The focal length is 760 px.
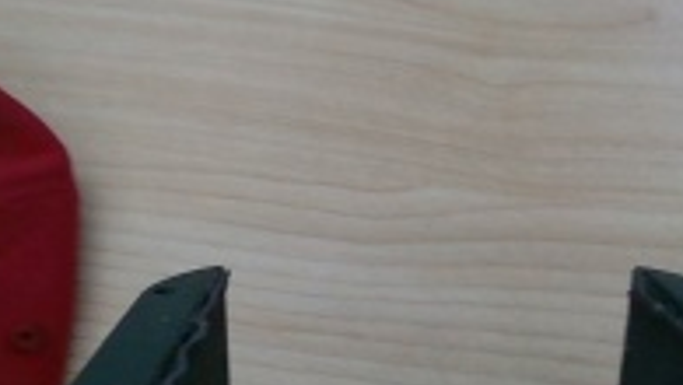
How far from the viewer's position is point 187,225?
208 millimetres

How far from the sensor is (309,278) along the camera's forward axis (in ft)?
0.629

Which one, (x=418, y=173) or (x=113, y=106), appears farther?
(x=113, y=106)

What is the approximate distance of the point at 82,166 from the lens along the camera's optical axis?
22.7 centimetres

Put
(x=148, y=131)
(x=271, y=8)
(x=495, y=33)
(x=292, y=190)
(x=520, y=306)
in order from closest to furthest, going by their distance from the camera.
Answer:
1. (x=520, y=306)
2. (x=292, y=190)
3. (x=148, y=131)
4. (x=495, y=33)
5. (x=271, y=8)

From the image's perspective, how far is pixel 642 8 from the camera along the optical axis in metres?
0.262

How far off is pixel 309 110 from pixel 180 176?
0.147 feet

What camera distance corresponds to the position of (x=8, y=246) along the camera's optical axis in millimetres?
185

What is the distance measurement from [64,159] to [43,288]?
1.64 inches

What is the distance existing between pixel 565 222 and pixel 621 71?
0.068 m

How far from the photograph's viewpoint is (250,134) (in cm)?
23.1

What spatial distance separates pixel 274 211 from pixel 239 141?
3.1 cm

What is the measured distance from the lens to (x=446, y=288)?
0.186 meters

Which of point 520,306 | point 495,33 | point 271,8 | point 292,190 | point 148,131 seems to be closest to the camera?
point 520,306

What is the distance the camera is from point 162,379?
0.244 feet

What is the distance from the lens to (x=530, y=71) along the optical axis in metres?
0.243

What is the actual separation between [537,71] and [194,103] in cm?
10.8

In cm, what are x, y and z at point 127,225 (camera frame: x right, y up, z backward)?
(-5.8, -0.9, -20.9)

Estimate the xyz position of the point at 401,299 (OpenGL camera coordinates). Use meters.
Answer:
(0.015, -0.026, -0.185)

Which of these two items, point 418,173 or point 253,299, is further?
point 418,173

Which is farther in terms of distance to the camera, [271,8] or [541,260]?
[271,8]

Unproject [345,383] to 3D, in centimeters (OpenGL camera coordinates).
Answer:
(0.1, -4.3, -17.0)

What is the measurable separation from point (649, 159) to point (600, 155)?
0.044 feet
